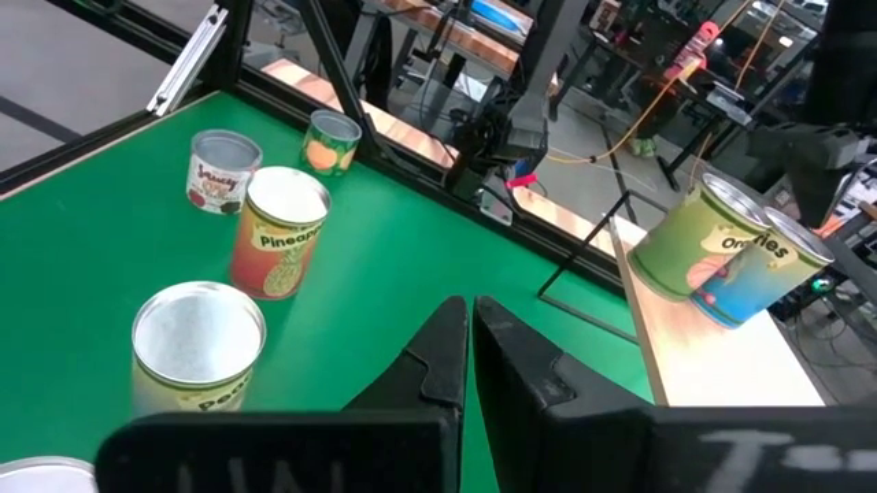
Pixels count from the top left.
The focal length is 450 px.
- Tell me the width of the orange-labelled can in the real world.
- 6.2 centimeters
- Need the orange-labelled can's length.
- 11.5 centimeters
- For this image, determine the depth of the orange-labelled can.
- 35.3 centimeters
